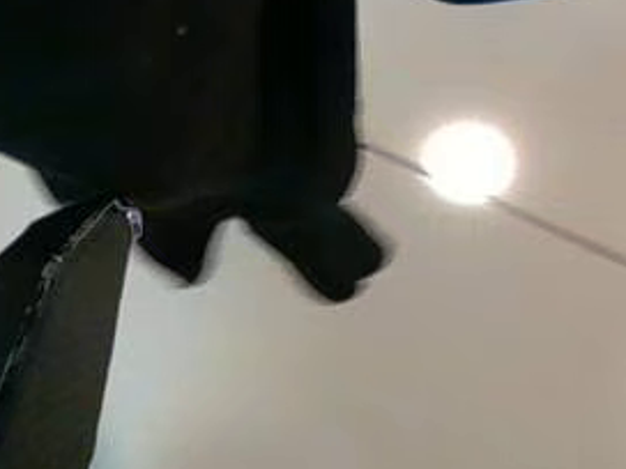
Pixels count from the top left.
Say which is nearer to the lens: the spot at column 51, row 304 or the spot at column 102, row 309.
=> The spot at column 51, row 304
does the camera sit more than 4cm from the spot at column 26, row 244
=> Yes
How far into the scene is the spot at column 93, row 251, counting from the camera?
=> 10.3cm
